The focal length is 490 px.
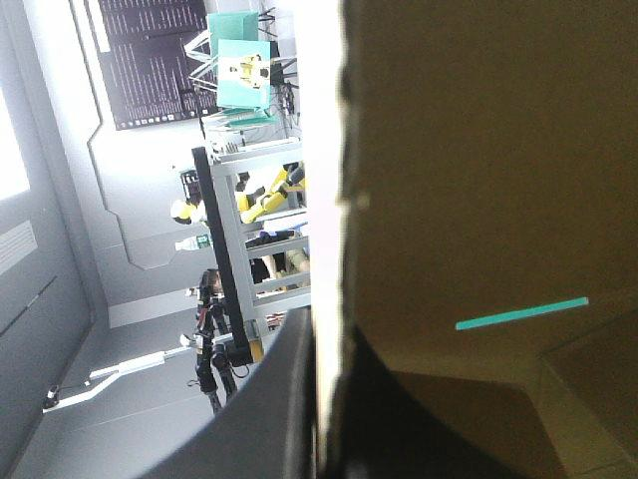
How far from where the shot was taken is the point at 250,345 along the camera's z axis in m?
1.890

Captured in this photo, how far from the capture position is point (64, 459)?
363.1 centimetres

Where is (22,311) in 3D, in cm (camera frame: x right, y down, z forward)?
(-233.1, 77.1, 397.1)

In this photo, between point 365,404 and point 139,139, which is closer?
point 365,404

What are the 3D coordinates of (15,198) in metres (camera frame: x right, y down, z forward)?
(-2.512, -0.143, 4.178)

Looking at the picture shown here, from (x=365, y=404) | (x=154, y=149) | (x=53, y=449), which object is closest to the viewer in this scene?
(x=365, y=404)

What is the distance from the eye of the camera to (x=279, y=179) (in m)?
3.324

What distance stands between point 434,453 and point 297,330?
0.146 feet

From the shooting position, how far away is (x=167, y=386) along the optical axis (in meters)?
4.290

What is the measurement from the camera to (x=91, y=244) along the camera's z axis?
5.271 m

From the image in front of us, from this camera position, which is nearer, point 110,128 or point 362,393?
point 362,393

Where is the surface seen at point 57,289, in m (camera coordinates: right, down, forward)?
(-2.396, 0.695, 4.628)

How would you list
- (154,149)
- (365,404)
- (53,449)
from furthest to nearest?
(154,149), (53,449), (365,404)

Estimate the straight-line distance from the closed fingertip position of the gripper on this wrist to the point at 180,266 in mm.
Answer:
5622

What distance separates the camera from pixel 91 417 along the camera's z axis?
4.019 m

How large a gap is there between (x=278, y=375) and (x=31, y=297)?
15.578ft

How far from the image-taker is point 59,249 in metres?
4.818

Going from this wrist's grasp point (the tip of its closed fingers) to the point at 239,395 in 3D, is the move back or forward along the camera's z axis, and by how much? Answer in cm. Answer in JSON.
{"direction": "back", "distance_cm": 4.0}

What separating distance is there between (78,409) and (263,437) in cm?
477.7

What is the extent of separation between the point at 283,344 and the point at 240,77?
2381mm

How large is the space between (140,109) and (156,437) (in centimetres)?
308.8

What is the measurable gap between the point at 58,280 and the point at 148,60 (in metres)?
2.295

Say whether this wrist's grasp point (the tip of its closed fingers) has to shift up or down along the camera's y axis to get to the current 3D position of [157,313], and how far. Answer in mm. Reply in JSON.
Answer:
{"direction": "down", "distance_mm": 1070}

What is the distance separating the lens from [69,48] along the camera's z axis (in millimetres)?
4756

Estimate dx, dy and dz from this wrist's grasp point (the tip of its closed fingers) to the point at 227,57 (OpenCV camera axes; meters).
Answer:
(-0.408, -0.767, 2.187)

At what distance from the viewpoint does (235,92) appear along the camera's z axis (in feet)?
7.821
